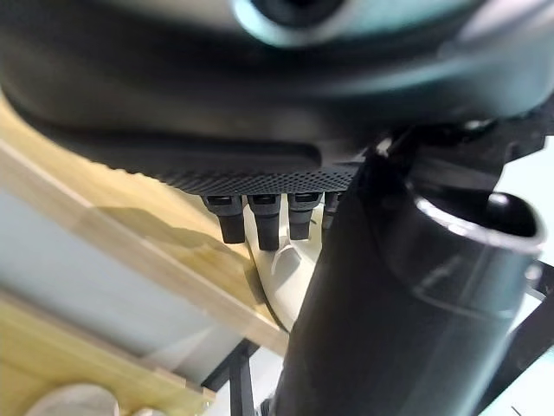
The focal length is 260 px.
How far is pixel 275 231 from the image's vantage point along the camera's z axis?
165mm

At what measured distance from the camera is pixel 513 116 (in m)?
0.05

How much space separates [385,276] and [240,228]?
0.347 feet

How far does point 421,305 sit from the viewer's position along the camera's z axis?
5.3cm

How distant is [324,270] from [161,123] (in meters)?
0.05

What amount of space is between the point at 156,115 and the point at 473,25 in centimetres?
5.7

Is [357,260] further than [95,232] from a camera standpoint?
No

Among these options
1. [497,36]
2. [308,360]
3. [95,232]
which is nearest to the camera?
[497,36]

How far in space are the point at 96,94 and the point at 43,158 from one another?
0.338 feet

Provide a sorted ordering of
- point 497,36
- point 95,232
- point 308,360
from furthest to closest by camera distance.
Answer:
point 95,232 > point 308,360 > point 497,36

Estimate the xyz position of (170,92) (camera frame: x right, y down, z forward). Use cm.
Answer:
(-2.2, -2.4, 4.9)

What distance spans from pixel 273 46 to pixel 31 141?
139 millimetres

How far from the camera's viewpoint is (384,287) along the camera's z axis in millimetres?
55

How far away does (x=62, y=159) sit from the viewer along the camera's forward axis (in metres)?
0.13

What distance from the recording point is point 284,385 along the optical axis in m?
0.08

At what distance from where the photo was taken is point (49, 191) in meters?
0.12

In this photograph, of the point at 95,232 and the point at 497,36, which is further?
the point at 95,232

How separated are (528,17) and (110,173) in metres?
0.18

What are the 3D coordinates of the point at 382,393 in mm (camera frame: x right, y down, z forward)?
(21, 40, 61)

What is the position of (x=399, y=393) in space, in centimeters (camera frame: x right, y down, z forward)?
(2.5, 4.0, 6.0)

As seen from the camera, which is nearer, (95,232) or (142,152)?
(142,152)

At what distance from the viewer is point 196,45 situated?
44 mm

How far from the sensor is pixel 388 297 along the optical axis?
5.5cm
